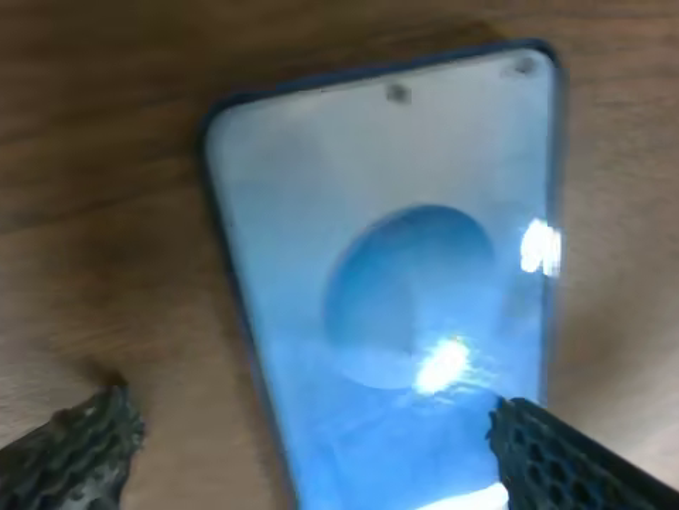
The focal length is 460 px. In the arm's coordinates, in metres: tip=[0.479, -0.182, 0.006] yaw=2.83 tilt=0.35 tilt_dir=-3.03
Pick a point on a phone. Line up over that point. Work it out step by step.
Phone: pixel (382, 167)
Where the gripper would land: (302, 389)
Error right in the picture ~ 0.016 m
Error up in the picture ~ 0.050 m
Picture right, in the arm's axes = (cos(yaw), sin(yaw)) = (cos(2.83), sin(2.83)) = (-0.952, 0.307)
Picture up, in the arm's axes = (-sin(yaw), cos(yaw)) = (-0.307, -0.952)
Move = error right * picture right + error up * picture up = 0.016 * (-0.952, 0.307) + 0.050 * (-0.307, -0.952) = (-0.031, -0.043) m
Target = tip + move = (0.479, -0.182) + (-0.031, -0.043) = (0.448, -0.225) m
Length of the move = sqrt((-0.031)**2 + (-0.043)**2) = 0.053 m
Lined up to begin with (within 0.02 m)? 0.053 >= 0.02, so no
